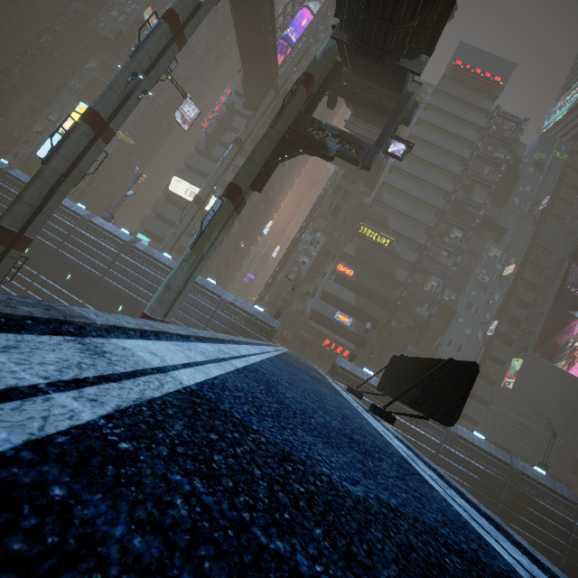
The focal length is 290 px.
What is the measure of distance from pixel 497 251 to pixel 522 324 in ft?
36.3

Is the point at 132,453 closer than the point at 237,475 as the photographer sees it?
Yes

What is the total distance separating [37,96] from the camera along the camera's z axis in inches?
2068

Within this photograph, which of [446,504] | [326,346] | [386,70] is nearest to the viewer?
[446,504]

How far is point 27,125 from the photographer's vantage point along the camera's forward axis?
50344mm

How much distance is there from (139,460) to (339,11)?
73.6 ft

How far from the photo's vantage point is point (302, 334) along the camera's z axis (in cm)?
4044

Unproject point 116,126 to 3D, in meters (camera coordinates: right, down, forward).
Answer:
(-12.00, -11.25, 20.05)

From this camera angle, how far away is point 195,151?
164ft

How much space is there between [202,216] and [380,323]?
30862 mm

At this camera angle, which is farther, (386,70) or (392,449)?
(386,70)

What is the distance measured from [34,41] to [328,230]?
61613 millimetres

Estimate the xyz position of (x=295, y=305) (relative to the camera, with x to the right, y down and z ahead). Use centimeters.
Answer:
(97, 238, 4119)

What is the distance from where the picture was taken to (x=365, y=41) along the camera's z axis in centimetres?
1488

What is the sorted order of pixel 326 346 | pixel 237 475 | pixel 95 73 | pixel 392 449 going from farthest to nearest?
pixel 95 73, pixel 326 346, pixel 392 449, pixel 237 475

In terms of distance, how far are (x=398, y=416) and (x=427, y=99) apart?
49143mm

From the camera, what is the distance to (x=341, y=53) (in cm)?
1975

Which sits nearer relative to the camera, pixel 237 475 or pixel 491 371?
pixel 237 475

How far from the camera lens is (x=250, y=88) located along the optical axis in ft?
136

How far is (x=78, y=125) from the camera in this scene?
18.1 m

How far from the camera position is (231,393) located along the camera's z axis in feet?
8.00

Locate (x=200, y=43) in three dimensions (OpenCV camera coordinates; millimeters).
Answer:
(-17139, -47725, 56250)

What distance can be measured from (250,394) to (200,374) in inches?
22.4
